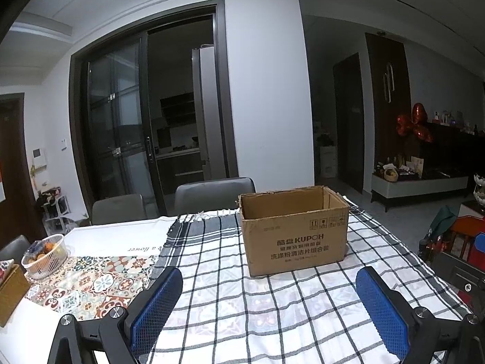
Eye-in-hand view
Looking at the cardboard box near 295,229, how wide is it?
About 22.8 cm across.

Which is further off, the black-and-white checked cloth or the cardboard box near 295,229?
It's the cardboard box.

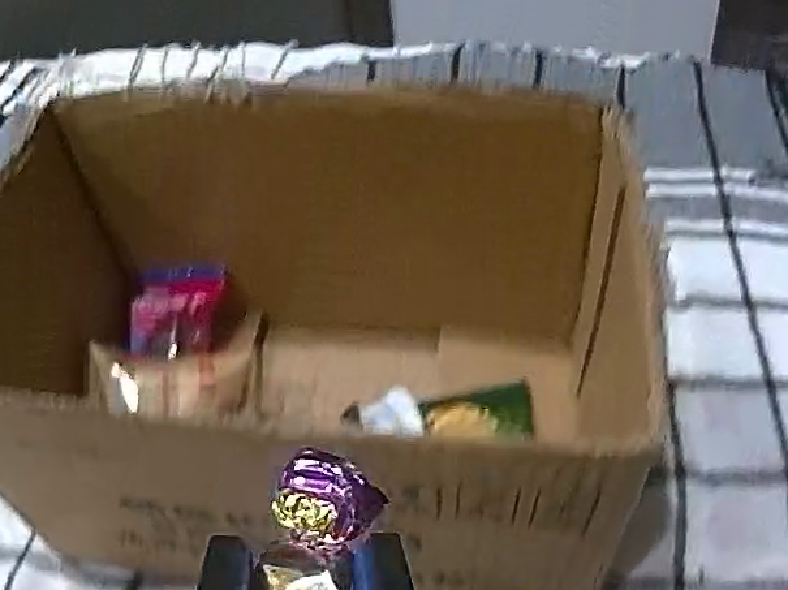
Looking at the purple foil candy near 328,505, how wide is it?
About 1.8 cm across.

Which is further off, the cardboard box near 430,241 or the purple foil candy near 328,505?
It's the cardboard box.

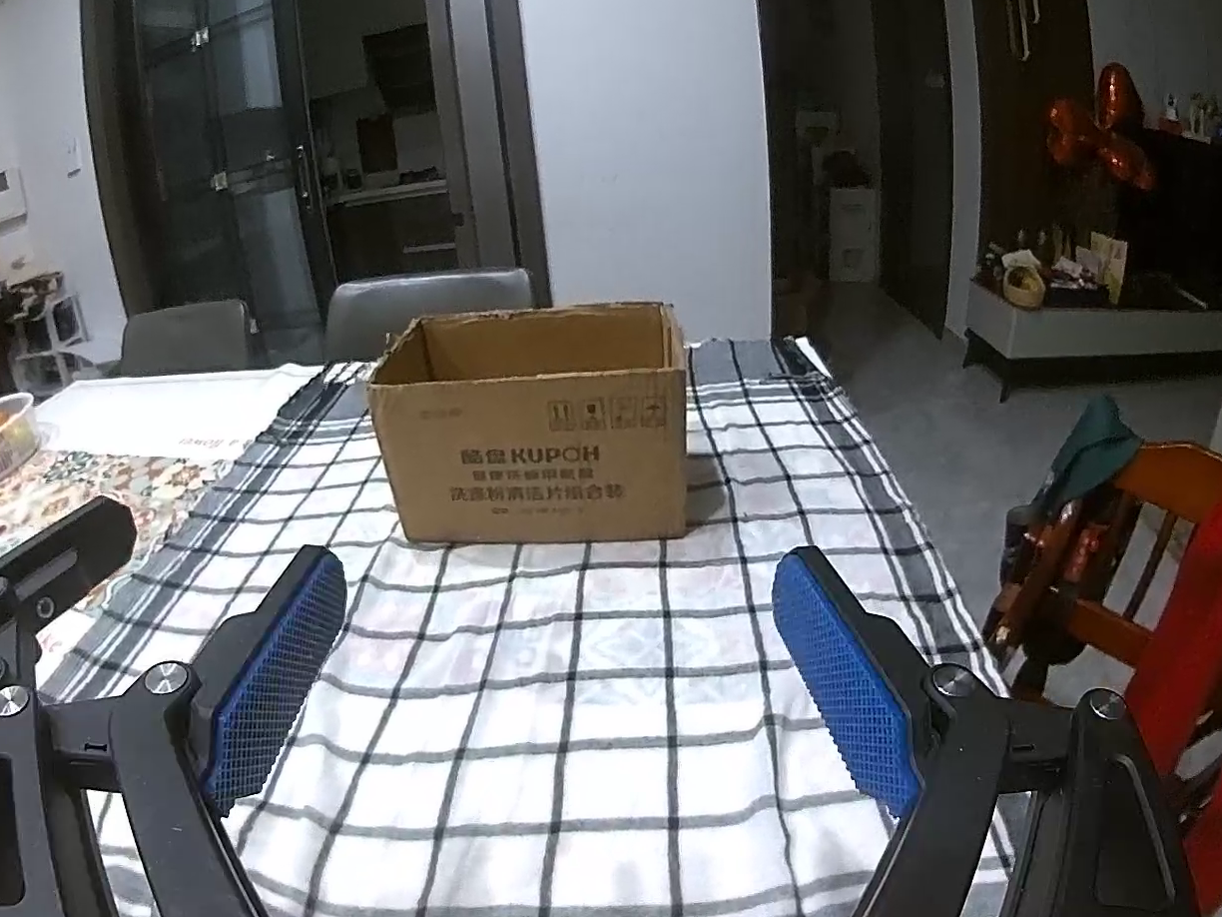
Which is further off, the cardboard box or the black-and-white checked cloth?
It's the cardboard box.

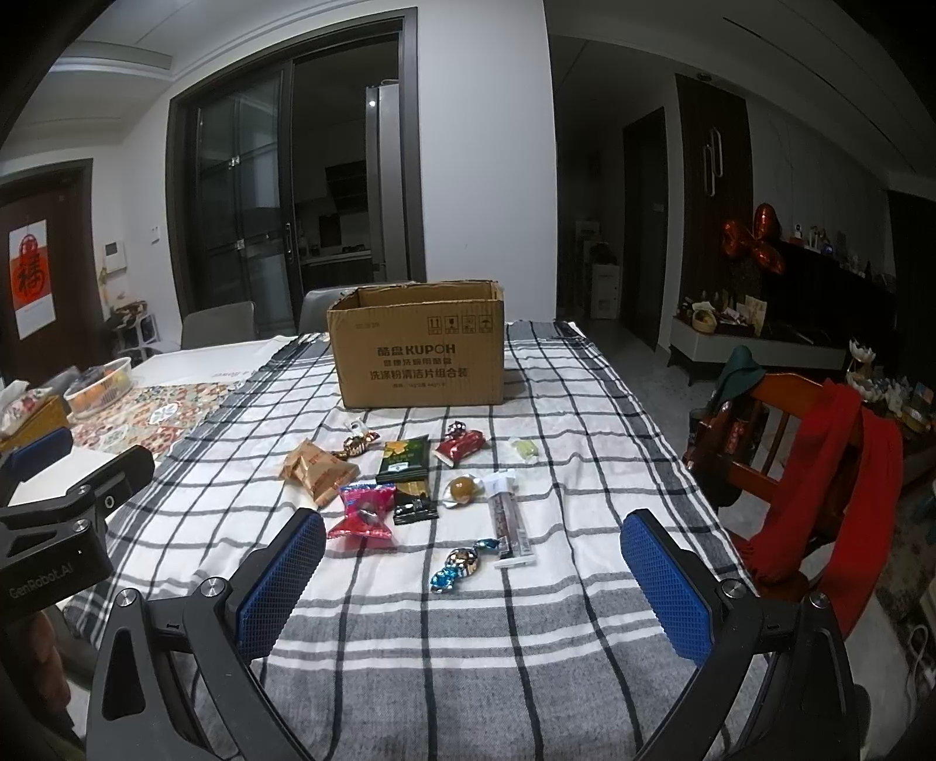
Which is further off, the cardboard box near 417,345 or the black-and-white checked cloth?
It's the cardboard box.

